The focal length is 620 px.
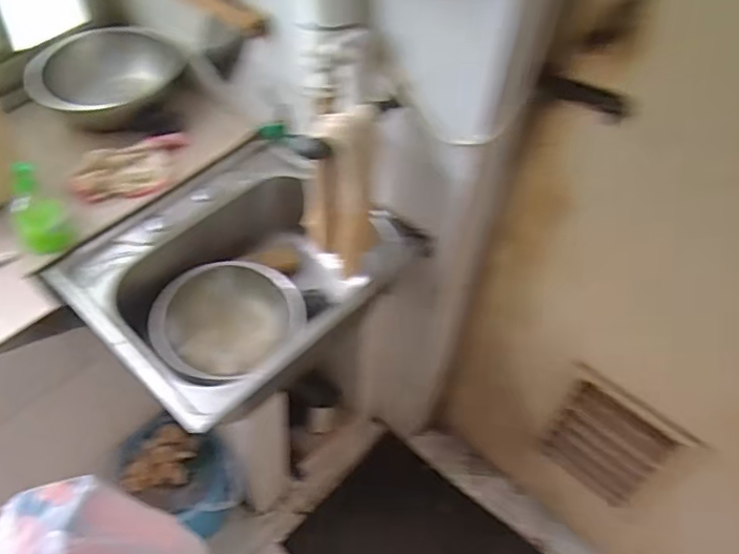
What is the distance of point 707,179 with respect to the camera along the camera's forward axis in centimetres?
88.2

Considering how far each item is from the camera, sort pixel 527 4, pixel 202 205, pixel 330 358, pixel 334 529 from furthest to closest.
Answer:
1. pixel 334 529
2. pixel 330 358
3. pixel 202 205
4. pixel 527 4

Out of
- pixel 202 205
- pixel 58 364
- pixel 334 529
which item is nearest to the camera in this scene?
pixel 58 364

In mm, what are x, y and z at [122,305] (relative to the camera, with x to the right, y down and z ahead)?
(-397, 46, 942)

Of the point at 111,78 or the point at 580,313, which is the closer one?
the point at 580,313

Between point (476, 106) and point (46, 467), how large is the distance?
0.913 metres

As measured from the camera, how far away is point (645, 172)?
3.019ft

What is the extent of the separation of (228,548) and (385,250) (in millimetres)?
778

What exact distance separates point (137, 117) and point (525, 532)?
117.4 cm

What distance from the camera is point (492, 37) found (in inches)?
29.73

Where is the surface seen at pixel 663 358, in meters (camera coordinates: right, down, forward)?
(0.395, 0.114, 0.969)

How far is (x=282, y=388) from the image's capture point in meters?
1.062

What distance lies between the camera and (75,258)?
3.125 feet

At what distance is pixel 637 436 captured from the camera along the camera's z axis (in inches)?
42.61

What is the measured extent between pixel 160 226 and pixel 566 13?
67.2cm

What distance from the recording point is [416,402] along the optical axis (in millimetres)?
1442

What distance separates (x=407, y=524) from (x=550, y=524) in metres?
0.301

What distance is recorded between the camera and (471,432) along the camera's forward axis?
1.385 metres

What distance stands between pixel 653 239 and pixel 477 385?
1.536 feet

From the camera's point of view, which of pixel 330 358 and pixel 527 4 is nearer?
pixel 527 4

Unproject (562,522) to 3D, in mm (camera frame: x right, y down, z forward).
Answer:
(383, 511, 1406)

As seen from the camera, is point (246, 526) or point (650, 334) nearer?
point (650, 334)

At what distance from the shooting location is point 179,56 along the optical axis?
114.4 centimetres
